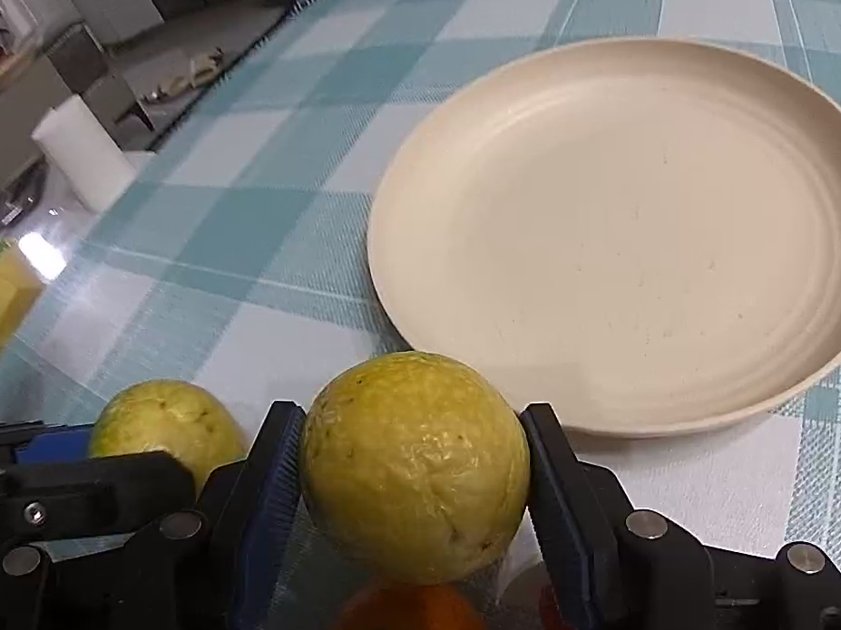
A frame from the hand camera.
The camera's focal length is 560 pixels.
I need the width of the yellow round fruit at (412, 460).
A. 1.7in B. 2.6in
A.
Is the yellow round fruit at (412, 460) or is the paper roll at (69, 132) the farther one from the camera?
A. the paper roll B. the yellow round fruit
A.
If I'm looking through this camera, how far away is the plate?
A. 32.5in B. 15.9in C. 7.7in D. 3.8in
C.
